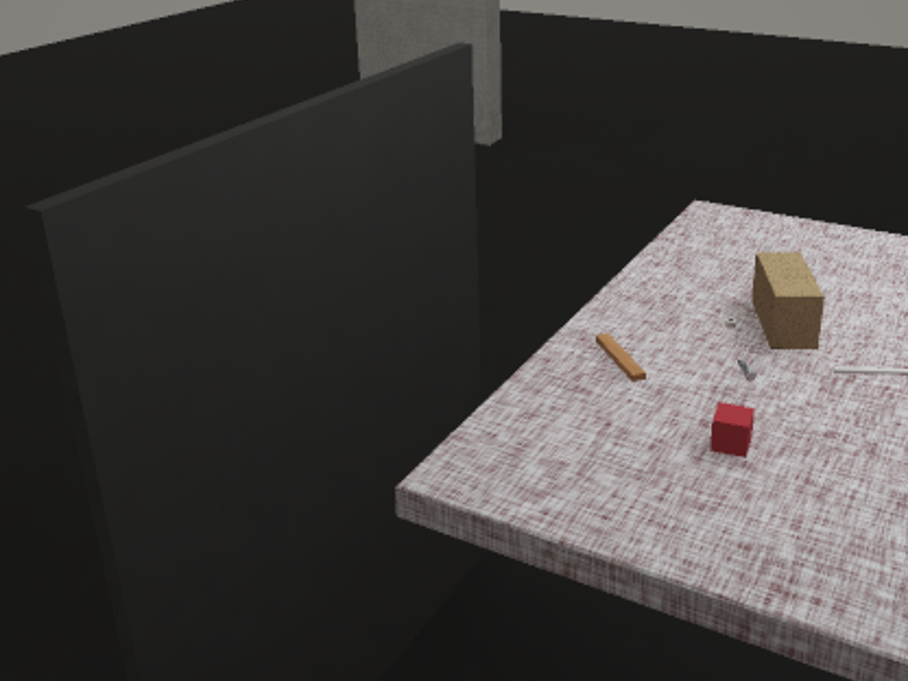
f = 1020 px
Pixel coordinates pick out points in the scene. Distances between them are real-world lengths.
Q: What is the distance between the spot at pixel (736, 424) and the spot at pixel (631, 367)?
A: 14 cm.
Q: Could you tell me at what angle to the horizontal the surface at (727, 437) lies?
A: 90 deg.
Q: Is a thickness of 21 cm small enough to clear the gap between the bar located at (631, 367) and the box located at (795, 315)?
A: No.
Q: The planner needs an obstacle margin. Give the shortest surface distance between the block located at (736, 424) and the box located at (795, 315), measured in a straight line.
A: 15 cm.
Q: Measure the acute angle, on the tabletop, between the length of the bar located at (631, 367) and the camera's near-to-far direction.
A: 16 deg.
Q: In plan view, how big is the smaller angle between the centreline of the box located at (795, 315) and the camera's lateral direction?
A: 85 deg.
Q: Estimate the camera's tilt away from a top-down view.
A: 61 deg.
